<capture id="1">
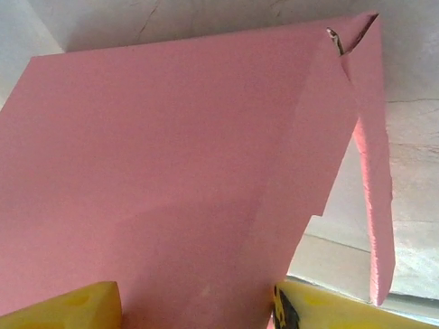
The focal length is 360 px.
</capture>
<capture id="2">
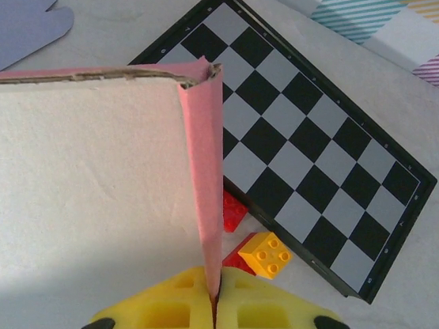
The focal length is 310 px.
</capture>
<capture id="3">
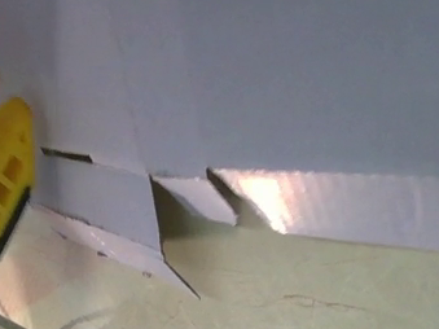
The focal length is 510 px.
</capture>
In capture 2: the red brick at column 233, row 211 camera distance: 33.3 cm
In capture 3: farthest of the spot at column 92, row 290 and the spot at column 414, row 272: the spot at column 92, row 290
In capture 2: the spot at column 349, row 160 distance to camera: 36.2 cm
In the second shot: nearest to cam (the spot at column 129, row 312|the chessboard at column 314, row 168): the spot at column 129, row 312
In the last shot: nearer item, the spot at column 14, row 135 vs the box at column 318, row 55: the box at column 318, row 55
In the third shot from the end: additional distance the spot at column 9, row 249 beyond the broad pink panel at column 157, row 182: 2.5 cm
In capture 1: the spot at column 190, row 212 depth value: 9.9 cm
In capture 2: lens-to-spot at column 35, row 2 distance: 34.5 cm
